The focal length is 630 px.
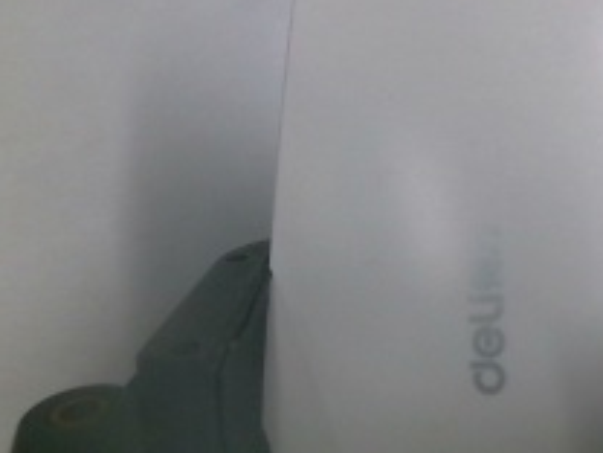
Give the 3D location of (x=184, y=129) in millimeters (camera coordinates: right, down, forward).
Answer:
(-26, -22, 154)

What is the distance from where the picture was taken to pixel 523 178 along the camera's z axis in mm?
79

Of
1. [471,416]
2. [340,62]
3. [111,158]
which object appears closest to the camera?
[471,416]

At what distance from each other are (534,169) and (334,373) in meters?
0.036

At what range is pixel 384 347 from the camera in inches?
2.88

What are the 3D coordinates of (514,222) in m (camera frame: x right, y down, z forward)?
(0.027, -0.001, 0.077)

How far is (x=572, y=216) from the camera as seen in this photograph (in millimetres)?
76

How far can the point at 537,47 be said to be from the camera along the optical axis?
8.6 cm

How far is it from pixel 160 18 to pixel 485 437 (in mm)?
135

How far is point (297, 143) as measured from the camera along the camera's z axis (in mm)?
87

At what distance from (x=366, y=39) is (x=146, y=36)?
8.7 cm

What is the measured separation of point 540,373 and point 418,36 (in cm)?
5.0

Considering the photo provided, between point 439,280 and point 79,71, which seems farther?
point 79,71

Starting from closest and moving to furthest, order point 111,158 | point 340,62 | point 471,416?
point 471,416 → point 340,62 → point 111,158

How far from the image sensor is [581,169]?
7.8 centimetres

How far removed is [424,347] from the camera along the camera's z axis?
0.072 meters

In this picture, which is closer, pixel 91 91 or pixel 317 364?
pixel 317 364

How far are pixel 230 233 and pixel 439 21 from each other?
0.074 meters

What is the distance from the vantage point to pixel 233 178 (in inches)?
6.05

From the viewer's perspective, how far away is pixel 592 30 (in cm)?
8.5

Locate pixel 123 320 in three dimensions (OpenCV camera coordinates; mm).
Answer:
(-33, 18, 129)

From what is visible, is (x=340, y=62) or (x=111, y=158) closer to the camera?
(x=340, y=62)
